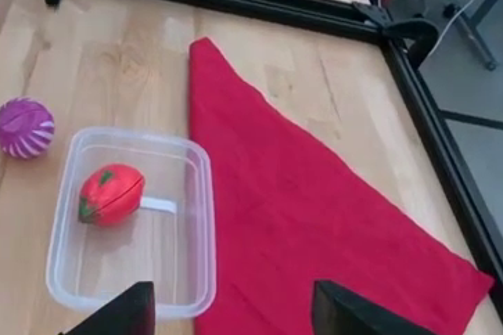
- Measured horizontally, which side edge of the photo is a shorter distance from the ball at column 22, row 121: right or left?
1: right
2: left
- 2
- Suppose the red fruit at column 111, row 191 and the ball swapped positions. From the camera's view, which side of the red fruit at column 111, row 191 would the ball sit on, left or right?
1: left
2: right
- 2
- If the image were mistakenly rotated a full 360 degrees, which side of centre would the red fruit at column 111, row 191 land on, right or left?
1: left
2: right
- 1
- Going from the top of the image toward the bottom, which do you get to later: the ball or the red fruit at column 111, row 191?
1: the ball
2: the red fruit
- 2
